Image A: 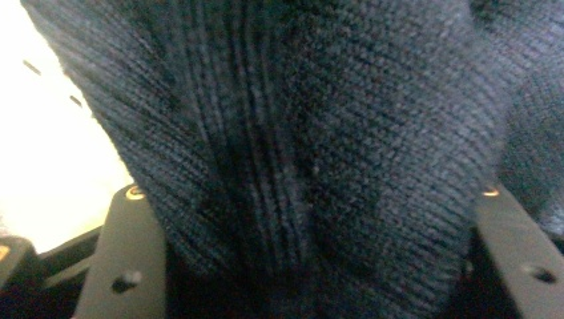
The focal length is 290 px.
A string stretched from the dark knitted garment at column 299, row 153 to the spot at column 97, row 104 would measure 4.2 centimeters.
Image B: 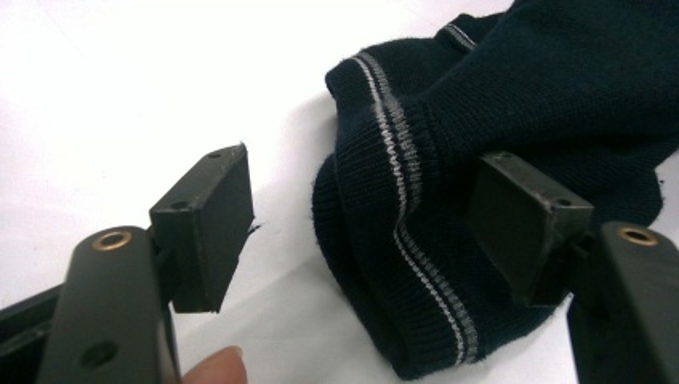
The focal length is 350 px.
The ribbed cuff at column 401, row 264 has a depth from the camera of 11.0 centimeters.
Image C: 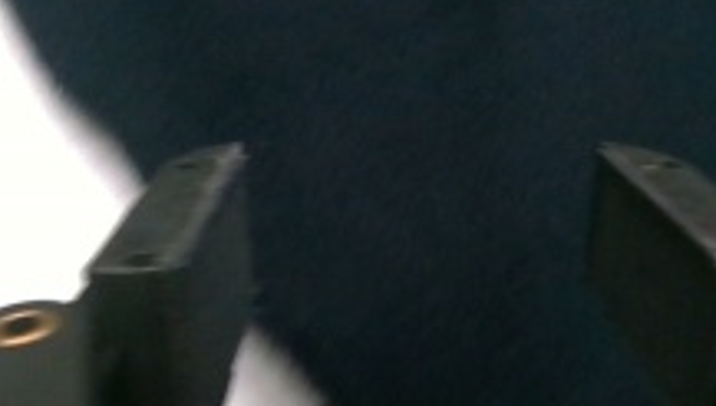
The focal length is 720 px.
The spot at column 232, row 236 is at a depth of 9.6 centimeters.
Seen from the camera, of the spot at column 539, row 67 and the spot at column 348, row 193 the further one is the spot at column 539, row 67.
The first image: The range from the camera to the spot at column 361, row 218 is 6.0 centimeters.
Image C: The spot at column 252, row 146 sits 15.6 centimeters from the camera.
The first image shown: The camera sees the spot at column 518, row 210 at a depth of 7.0 centimeters.
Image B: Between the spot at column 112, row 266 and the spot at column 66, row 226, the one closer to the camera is the spot at column 112, row 266.
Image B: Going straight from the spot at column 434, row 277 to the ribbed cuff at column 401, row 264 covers 1.1 centimeters.
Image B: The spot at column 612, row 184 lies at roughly 12.5 centimeters from the camera.
